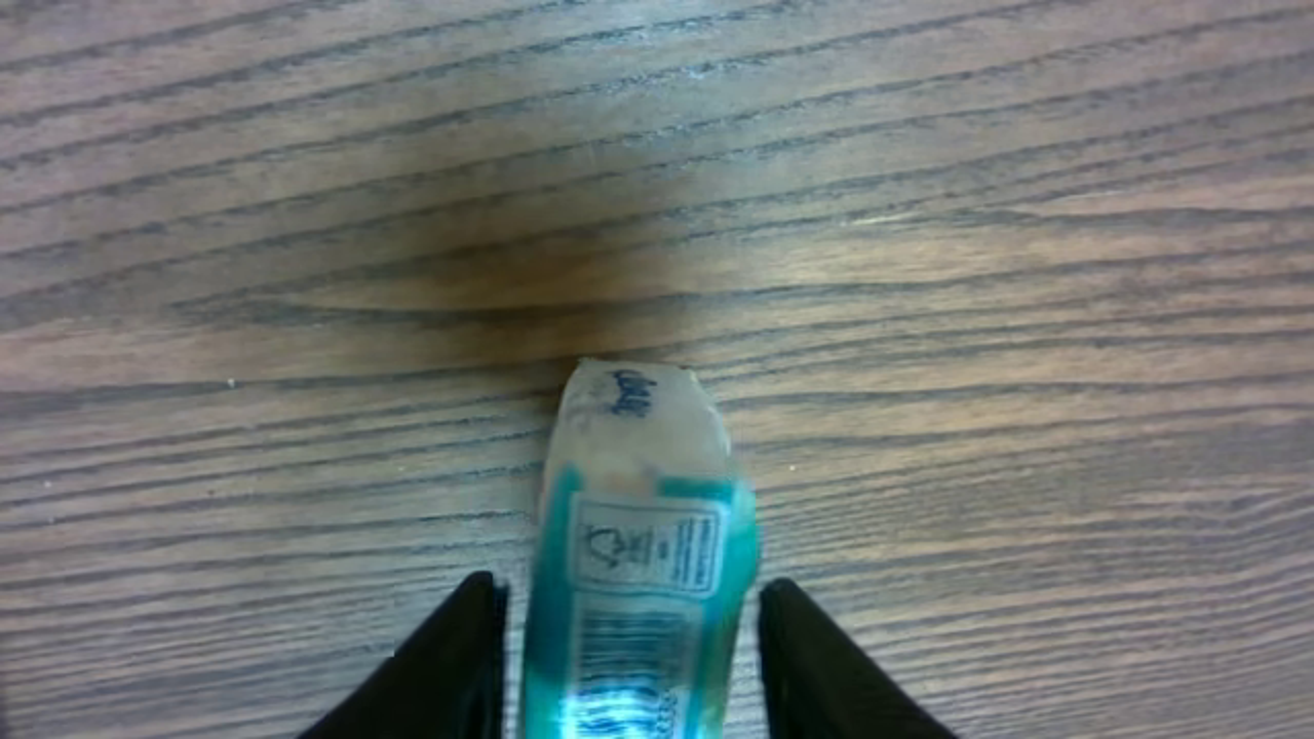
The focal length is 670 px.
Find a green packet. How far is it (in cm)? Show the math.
Position in the image: (645, 563)
Edge pixels: (539, 545), (754, 569)
Apparent size = √((754 - 539)² + (569 - 545)²) = 216 px
Physical size ≈ 2.6 cm
Depth = focal length × physical size / apparent size = 670 × 2.6 / 216 = 8.1 cm
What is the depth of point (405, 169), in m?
0.113
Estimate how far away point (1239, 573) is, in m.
0.158
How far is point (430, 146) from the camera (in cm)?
11.3
